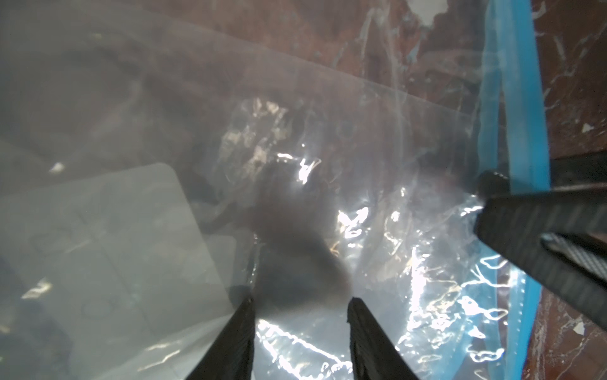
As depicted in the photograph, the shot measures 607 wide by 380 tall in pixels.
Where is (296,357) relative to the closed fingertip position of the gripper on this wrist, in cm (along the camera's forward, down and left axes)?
(1.4, 3.0, 0.3)

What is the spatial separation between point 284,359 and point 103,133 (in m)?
0.12

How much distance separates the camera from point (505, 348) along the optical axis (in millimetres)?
148

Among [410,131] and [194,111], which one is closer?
[194,111]

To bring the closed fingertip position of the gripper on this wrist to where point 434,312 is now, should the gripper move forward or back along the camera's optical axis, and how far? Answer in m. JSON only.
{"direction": "forward", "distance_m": 0.029}

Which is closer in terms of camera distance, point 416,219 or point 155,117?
point 155,117

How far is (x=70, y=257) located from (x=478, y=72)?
178 millimetres

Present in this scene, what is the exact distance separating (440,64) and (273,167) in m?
0.08

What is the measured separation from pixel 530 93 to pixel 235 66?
0.13 meters

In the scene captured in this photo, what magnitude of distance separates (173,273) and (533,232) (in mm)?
125

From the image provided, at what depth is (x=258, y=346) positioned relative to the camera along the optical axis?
10.2cm

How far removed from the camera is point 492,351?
0.477 ft

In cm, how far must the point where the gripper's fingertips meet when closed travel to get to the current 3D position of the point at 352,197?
5.2

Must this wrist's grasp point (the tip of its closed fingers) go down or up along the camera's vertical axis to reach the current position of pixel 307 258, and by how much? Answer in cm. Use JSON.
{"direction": "up", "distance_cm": 2.1}

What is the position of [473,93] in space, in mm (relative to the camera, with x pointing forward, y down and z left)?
(97, -41, -78)

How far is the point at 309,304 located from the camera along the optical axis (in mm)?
103

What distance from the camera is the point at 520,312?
14.1 centimetres

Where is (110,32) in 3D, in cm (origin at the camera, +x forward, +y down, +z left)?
(6.5, -4.5, 5.9)

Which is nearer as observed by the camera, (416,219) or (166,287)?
(166,287)

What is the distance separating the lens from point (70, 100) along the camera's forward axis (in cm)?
6.6

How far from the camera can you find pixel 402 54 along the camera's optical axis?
0.283 ft

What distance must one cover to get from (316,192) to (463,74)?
0.268ft

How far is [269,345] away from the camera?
0.339 ft

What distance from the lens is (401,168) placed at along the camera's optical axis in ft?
0.32

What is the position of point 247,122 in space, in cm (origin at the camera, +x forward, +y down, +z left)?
(7.9, -2.3, 2.0)
